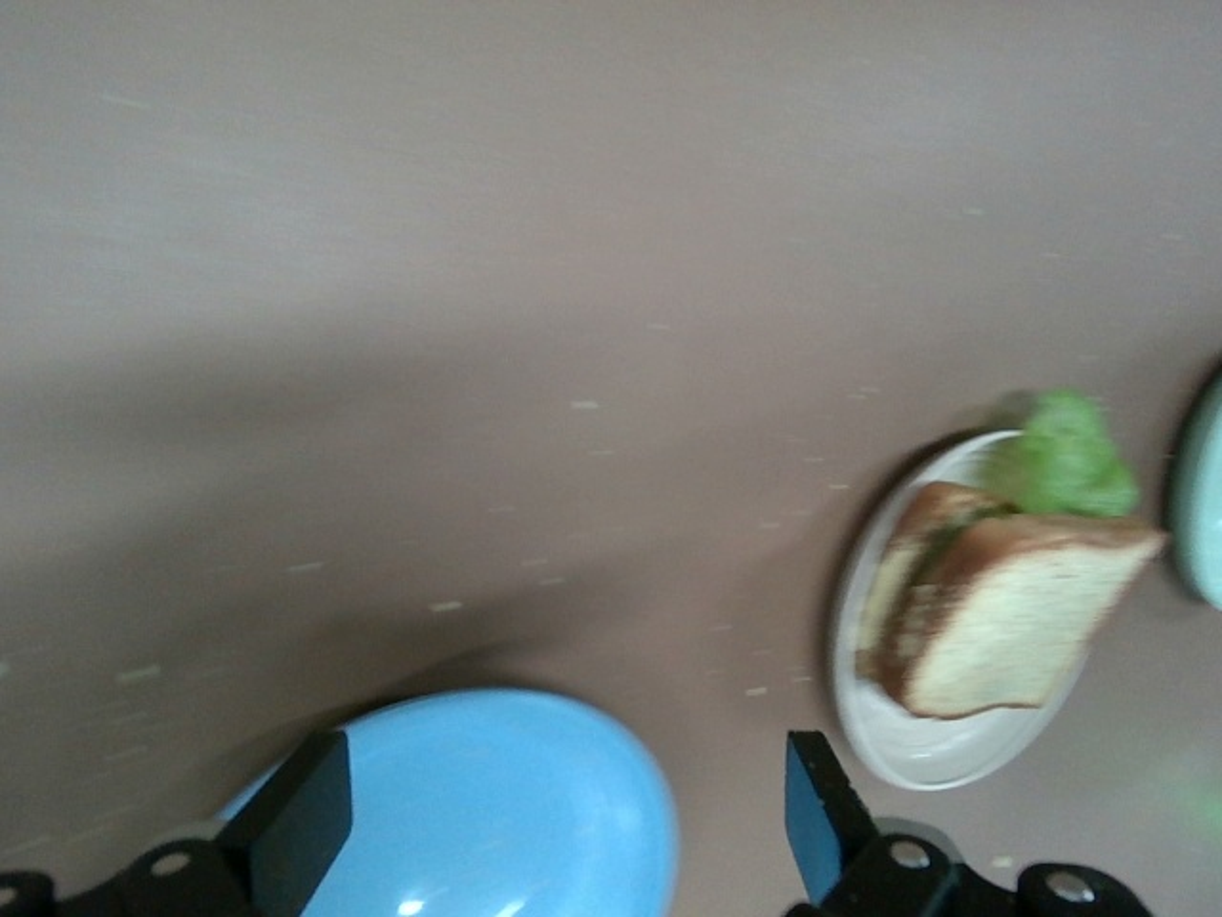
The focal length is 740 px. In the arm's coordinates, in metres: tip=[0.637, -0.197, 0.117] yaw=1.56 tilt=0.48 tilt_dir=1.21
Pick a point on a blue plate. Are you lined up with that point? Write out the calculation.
Blue plate: at (503, 801)
Spot straight below the gripper: (435, 558)
Offset right in the picture: about 0.016 m
Offset up in the picture: about -0.108 m
Picture right, in the arm's axes = (cos(yaw), sin(yaw)) = (cos(1.56), sin(1.56)) = (0.011, 1.000)
Picture up, in the arm's axes = (-sin(yaw), cos(yaw)) = (-1.000, 0.011)
Move = offset right * picture right + offset up * picture up = 0.016 * (0.011, 1.000) + (-0.108) * (-1.000, 0.011) = (0.108, 0.015) m
Target = tip + move = (0.637, -0.197) + (0.108, 0.015) = (0.745, -0.182) m
Distance to move = sqrt(0.108^2 + 0.015^2) = 0.109 m
Lined up (within 0.02 m)? 0.109 >= 0.02, so no
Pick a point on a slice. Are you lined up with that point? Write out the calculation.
Slice: at (986, 631)
Spot straight below the gripper: (435, 558)
Offset right in the picture: about 0.235 m
Offset up in the picture: about -0.060 m
Picture right, in the arm's axes = (cos(yaw), sin(yaw)) = (cos(1.56), sin(1.56)) = (0.011, 1.000)
Picture up, in the arm's axes = (-sin(yaw), cos(yaw)) = (-1.000, 0.011)
Move = offset right * picture right + offset up * picture up = 0.235 * (0.011, 1.000) + (-0.060) * (-1.000, 0.011) = (0.063, 0.234) m
Target = tip + move = (0.637, -0.197) + (0.063, 0.234) = (0.700, 0.037) m
Distance to move = sqrt(0.063^2 + 0.234^2) = 0.242 m
Lined up (within 0.02 m)? 0.242 >= 0.02, so no
